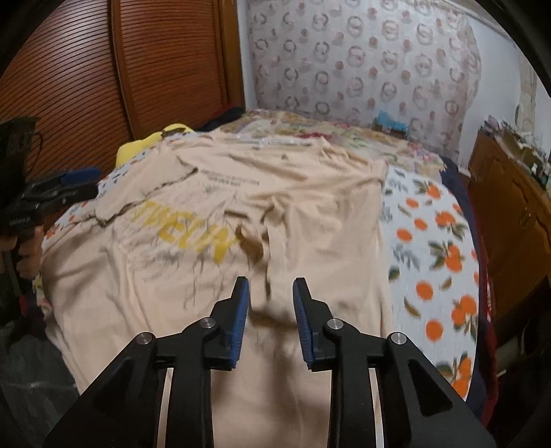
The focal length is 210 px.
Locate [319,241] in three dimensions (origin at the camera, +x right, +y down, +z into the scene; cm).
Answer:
(4.8, 1.2, 20.2)

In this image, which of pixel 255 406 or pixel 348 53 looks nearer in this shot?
pixel 255 406

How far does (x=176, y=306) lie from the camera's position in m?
0.16

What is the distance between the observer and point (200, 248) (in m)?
0.21

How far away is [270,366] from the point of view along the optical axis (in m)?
0.13

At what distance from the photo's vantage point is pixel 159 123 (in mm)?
889

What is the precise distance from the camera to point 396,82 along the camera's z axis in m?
1.27

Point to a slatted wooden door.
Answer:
(69, 75)

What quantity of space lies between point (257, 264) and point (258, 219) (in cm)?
6.1

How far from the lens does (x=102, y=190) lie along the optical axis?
337mm

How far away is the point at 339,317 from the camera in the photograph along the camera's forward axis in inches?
5.80

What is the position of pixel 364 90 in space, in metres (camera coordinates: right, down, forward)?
(0.858, -1.245, 1.480)

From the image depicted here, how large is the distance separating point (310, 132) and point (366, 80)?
1.00 meters

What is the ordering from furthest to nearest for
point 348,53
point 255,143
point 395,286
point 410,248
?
point 348,53, point 255,143, point 410,248, point 395,286

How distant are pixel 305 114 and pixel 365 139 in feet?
3.55

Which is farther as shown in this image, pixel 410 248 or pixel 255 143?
pixel 255 143

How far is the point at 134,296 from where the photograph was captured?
0.537ft

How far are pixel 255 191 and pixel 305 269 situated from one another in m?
0.13
